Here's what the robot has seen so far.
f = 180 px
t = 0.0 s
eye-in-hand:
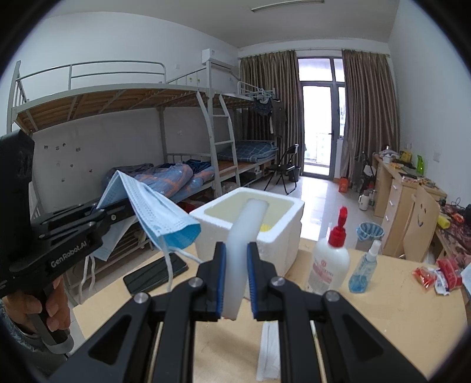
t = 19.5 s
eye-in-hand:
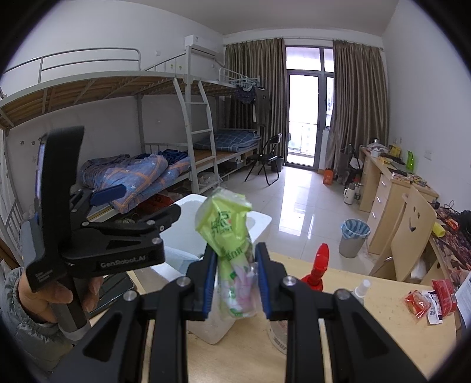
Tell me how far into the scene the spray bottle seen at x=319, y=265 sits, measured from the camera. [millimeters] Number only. 140
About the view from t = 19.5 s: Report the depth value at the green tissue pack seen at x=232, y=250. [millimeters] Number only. 90
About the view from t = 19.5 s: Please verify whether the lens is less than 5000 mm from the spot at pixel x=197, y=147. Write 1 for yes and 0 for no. 1
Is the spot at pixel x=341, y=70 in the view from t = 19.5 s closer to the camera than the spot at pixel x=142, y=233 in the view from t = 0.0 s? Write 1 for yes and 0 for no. 0
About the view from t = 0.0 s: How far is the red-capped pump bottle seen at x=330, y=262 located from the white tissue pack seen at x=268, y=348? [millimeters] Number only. 173
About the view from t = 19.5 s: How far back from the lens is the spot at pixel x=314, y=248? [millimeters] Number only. 1469
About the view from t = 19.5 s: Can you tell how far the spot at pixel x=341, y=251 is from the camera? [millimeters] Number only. 1363
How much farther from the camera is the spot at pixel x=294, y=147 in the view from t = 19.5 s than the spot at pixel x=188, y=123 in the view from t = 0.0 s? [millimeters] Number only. 727
